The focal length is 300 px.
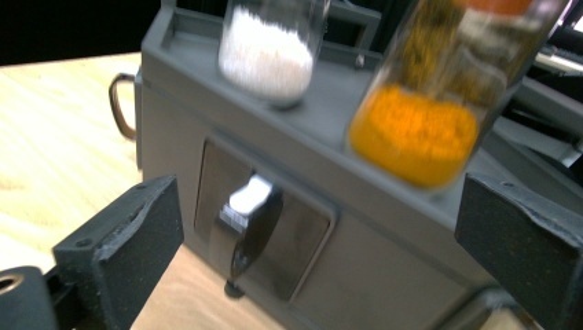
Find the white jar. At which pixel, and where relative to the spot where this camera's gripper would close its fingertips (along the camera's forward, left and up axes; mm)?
(268, 47), offset (61, 22, 75)

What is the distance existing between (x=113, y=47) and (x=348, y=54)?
1.243 meters

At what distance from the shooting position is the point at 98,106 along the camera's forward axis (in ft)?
1.050

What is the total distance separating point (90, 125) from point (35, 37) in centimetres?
102.5

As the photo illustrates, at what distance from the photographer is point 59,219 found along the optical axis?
0.211 metres

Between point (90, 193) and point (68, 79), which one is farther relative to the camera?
point (68, 79)

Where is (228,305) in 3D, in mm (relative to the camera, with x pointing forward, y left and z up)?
(208, 43, -99)

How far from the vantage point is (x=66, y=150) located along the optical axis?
0.261 m

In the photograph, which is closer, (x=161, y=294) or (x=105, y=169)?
(x=161, y=294)

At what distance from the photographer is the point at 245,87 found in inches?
7.30

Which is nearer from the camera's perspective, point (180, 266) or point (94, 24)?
point (180, 266)

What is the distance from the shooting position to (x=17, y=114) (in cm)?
28.2

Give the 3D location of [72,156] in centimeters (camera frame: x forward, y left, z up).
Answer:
(25.8, 19.1, 0.8)

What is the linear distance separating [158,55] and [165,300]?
6.13 inches

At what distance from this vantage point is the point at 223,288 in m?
0.215

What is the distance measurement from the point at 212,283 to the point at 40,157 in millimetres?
182

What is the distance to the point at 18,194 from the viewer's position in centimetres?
21.8

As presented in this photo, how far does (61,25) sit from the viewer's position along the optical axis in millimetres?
1027

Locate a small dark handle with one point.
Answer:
[250, 220]
